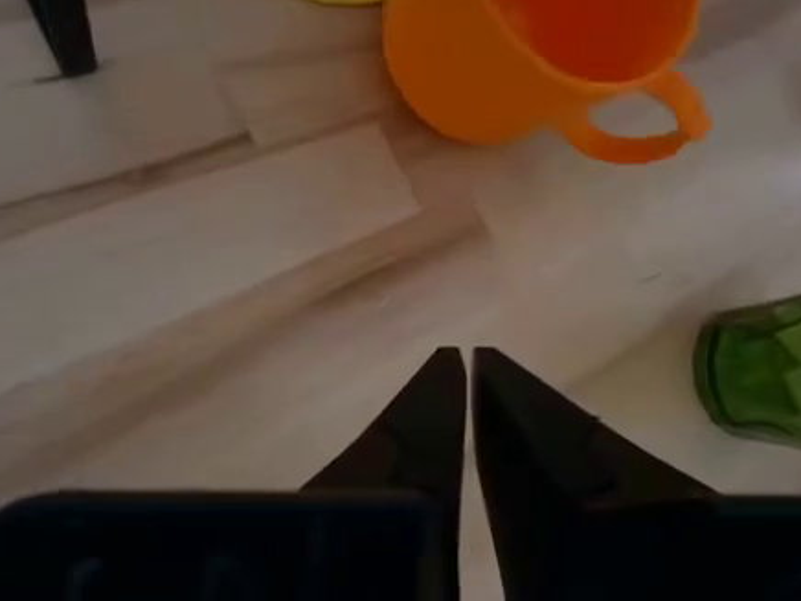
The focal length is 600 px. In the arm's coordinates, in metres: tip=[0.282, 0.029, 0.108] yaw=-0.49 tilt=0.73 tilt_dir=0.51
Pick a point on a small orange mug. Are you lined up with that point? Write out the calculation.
Small orange mug: at (535, 28)
Going straight down, the gripper lands at: (303, 403)
Offset right in the picture ≈ 0.083 m
Offset up in the picture ≈ 0.154 m
Picture right, in the arm's axes = (cos(yaw), sin(yaw)) = (cos(-0.49), sin(-0.49)) = (0.882, -0.471)
Picture up, in the arm's axes = (-sin(yaw), cos(yaw)) = (0.471, 0.882)
Move = offset right × picture right + offset up × picture up = 0.083 × (0.882, -0.471) + 0.154 × (0.471, 0.882) = (0.146, 0.097) m
Target = tip + move = (0.282, 0.029) + (0.146, 0.097) = (0.428, 0.126) m
Distance to move = √(0.146² + 0.097²) = 0.175 m
Lined up (within 0.02 m)? 0.175 ≥ 0.02, so no
